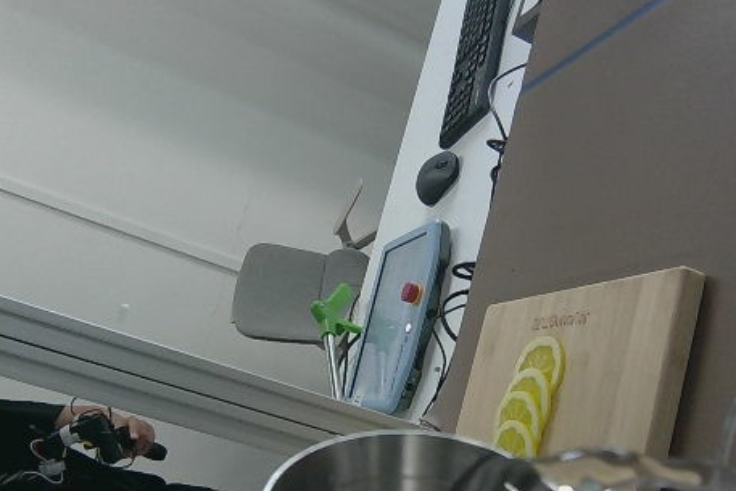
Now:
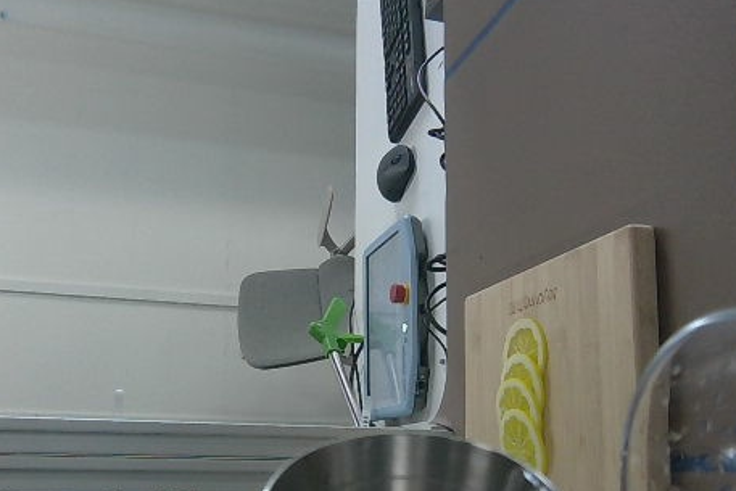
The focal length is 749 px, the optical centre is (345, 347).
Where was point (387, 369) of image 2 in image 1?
[377, 365]
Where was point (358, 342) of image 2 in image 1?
[355, 332]
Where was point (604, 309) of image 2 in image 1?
[635, 343]
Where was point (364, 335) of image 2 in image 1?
[363, 327]
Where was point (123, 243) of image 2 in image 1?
[142, 180]
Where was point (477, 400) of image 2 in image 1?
[476, 406]
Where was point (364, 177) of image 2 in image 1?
[402, 176]
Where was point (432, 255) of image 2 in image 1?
[455, 262]
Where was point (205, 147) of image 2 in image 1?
[248, 109]
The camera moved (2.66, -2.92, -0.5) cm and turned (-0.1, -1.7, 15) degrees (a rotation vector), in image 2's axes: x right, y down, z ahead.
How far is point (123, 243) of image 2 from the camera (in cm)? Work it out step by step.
In image 1: (142, 180)
Lens distortion: small
With the camera's turn undone = (142, 180) rotated by (0.1, 1.7, -15) degrees = (129, 235)
Shift in y = 235 - 243 = -8 px, too small to triangulate
Estimated depth ≈ 257.1 cm
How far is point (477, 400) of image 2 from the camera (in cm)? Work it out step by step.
In image 1: (476, 406)
Lens distortion: small
With the camera's turn undone = (476, 406) rotated by (0.1, 1.7, -15) degrees = (509, 366)
Shift in y = 366 - 400 = -34 px
Pixels from centre = 366 - 347 = 19 px
Depth = (focal length × move down - pixels from centre × move ahead) / shift = (749 × (-2.92) - 19 × (-0.5)) / (-34) = (-2187.08 - (-9.5)) / (-34) = -2177.58 / (-34) = 64.0 cm
